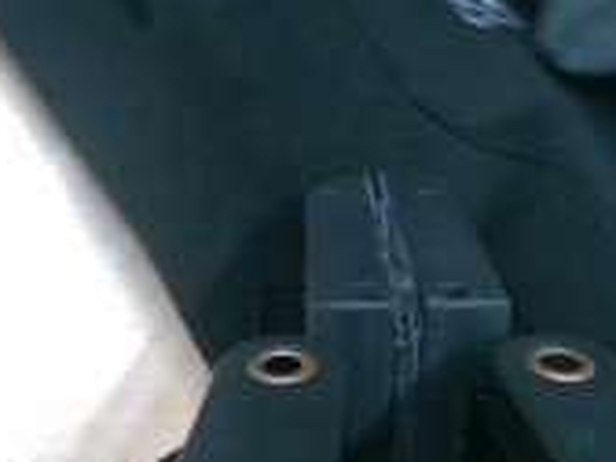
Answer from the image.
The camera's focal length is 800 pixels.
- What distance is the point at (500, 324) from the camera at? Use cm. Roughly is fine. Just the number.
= 8
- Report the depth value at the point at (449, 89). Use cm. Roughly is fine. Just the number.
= 12
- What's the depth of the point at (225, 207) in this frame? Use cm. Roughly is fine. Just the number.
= 10
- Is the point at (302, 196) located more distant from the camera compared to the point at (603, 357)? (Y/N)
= Y
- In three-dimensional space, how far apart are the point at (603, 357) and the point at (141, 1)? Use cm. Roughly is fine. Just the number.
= 8
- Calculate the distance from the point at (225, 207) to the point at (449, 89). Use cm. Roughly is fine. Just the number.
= 4
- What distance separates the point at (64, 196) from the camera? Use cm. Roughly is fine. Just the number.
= 12
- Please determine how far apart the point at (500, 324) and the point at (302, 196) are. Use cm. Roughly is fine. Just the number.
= 4
